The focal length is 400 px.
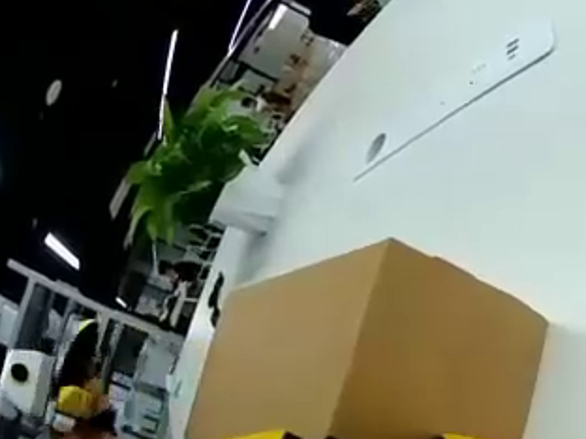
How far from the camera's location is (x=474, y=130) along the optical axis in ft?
0.89

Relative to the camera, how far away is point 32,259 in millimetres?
3476

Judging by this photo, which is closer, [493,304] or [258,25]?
[493,304]

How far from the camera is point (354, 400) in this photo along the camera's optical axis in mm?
102

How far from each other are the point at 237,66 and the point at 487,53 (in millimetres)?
6487

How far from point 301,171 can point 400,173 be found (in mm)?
448

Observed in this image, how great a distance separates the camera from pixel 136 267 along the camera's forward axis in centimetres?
502.8

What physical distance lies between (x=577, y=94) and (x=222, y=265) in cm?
133.3

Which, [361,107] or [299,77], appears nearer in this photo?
[361,107]

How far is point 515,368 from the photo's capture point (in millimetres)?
127

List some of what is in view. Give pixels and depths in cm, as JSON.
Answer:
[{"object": "potted plant", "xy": [188, 167], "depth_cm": 77.0}, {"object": "long white inset strip", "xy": [447, 102], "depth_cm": 33.4}, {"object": "shoe box", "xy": [367, 383], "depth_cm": 10.4}]

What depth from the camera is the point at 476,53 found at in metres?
0.32

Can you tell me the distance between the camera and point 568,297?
0.14 metres

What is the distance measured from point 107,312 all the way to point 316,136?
6.289ft

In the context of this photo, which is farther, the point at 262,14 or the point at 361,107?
the point at 262,14

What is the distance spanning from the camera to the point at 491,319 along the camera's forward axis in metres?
0.12

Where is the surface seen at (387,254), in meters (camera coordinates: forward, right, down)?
(0.117, 0.029, 0.010)

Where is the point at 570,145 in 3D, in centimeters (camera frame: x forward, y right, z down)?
(17.3, 14.6, -4.5)
